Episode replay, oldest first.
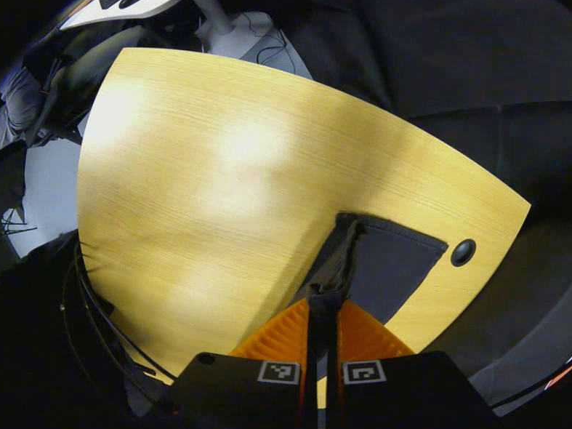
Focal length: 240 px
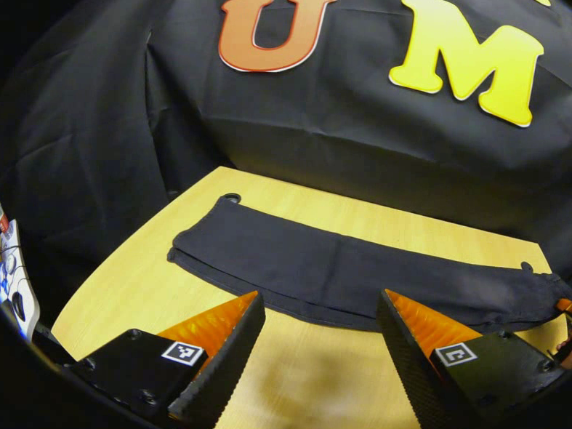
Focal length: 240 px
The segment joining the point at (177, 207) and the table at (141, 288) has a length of 25.4 centimetres.
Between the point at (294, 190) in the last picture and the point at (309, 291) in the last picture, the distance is 34.7 centimetres.
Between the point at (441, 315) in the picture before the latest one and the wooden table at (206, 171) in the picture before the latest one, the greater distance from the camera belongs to the point at (441, 315) in the picture before the latest one.
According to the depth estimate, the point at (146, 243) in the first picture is 29.5 centimetres from the camera.
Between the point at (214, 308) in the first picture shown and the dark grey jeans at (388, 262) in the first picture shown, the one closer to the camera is the dark grey jeans at (388, 262) in the first picture shown.
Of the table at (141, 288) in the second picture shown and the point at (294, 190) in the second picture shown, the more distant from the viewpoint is the point at (294, 190) in the second picture shown.
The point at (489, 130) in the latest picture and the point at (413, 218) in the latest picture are 33.3 centimetres apart.
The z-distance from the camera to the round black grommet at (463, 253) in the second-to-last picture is 28.5 centimetres.
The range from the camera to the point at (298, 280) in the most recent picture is 39.3 centimetres.
